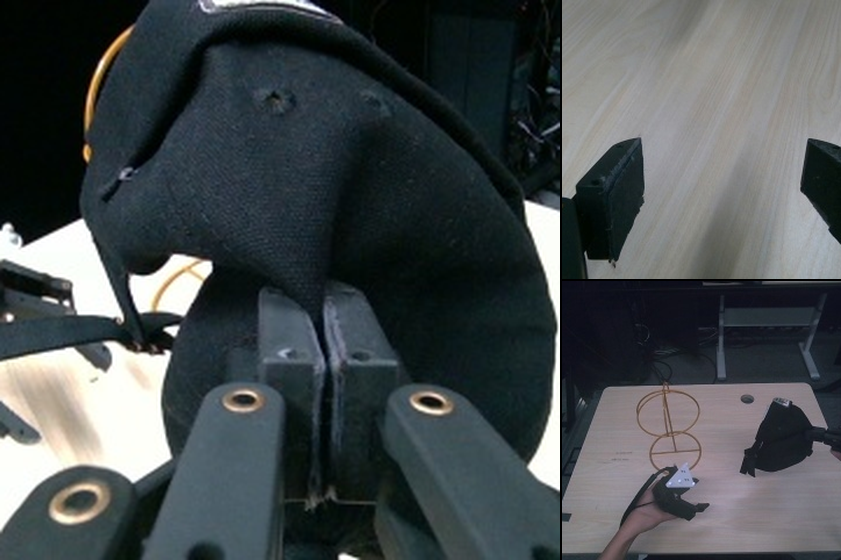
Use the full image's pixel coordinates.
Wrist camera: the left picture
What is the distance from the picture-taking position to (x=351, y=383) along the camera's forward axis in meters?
0.077

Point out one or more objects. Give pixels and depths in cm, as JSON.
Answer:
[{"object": "flat webbing strap", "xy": [12, 339], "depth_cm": 29.3}]

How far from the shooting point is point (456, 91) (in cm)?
146.1

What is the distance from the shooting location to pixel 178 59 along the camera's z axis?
10.9 cm

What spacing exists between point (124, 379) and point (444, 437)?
41.0 cm

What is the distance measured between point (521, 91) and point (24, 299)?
1502 millimetres

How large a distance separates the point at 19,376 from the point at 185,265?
0.199 meters

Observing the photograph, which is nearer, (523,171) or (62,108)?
(62,108)

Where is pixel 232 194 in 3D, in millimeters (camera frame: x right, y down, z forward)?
(-9, -16, 97)

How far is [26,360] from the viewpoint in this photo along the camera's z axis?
47.9 cm

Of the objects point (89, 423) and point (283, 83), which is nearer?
point (283, 83)

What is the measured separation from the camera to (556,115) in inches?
64.37

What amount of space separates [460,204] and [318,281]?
0.041 metres

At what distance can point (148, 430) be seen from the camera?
1.279 ft

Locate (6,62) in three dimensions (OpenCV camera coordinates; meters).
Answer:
(-0.597, -0.475, 1.069)

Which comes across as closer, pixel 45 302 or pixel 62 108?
pixel 45 302

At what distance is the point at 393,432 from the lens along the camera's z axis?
2.77 inches

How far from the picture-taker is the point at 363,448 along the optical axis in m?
0.080
